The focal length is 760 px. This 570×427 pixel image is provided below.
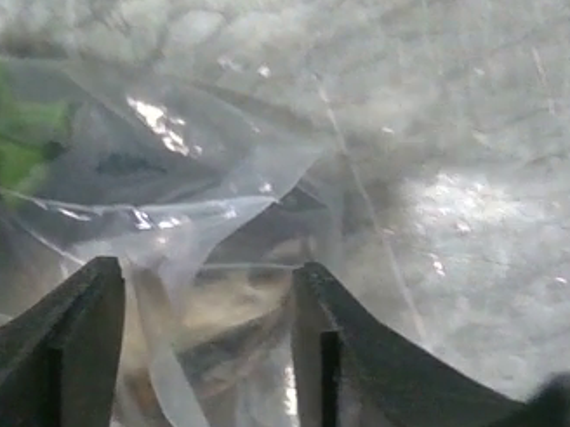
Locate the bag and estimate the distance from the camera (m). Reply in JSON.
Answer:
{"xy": [58, 170], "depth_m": 0.178}

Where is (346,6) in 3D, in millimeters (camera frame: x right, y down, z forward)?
(13, -43, 156)

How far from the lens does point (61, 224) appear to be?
176 millimetres

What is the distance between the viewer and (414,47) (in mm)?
154

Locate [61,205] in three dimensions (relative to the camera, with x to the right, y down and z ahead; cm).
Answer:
(-5.3, -0.2, 17.6)

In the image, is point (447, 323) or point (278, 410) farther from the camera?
point (278, 410)

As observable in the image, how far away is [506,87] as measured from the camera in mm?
149

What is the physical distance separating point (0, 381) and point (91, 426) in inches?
1.33

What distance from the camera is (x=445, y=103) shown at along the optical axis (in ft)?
0.512

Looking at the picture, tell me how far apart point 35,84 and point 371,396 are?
0.144 metres

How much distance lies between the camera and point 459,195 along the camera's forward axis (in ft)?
0.540

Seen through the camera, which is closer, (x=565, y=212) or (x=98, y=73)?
(x=565, y=212)

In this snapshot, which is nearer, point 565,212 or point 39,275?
point 565,212

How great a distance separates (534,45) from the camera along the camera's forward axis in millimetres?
142

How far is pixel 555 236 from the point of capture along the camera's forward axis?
15.9 cm

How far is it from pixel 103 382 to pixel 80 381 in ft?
0.058

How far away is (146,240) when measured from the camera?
170 millimetres

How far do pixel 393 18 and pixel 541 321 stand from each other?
0.074 meters
